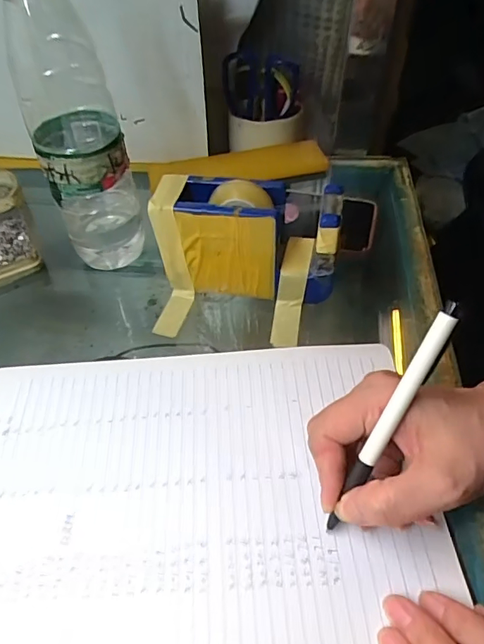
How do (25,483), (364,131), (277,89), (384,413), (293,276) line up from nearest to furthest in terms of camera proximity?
(384,413), (25,483), (293,276), (277,89), (364,131)

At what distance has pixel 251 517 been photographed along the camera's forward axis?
10.38 inches

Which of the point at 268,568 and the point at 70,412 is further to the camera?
the point at 70,412

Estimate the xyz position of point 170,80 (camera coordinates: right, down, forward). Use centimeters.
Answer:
(-7.0, -23.5, 46.3)

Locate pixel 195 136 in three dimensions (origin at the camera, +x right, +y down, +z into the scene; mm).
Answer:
(-51, -200, 514)

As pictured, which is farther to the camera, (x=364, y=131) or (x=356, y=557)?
(x=364, y=131)

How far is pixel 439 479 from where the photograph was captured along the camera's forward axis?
0.719 feet

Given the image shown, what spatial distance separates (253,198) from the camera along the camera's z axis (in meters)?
0.333

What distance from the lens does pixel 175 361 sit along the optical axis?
1.107ft

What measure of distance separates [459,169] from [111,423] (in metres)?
0.933

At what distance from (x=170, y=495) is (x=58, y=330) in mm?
388

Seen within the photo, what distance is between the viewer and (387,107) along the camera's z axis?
2.050 ft

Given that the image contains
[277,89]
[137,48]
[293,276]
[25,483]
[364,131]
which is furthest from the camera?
[364,131]

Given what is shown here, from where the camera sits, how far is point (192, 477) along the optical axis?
0.279m

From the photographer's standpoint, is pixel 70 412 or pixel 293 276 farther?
pixel 293 276

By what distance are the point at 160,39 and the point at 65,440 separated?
1.186ft

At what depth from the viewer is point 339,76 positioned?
1.780 feet

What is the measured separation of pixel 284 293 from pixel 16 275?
233 mm

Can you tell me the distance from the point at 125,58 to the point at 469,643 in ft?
1.640

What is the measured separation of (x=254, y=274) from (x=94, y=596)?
0.233 meters

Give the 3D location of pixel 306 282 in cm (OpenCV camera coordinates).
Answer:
(4.8, -2.9, 35.9)

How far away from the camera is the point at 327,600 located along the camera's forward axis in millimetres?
236

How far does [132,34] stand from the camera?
426mm
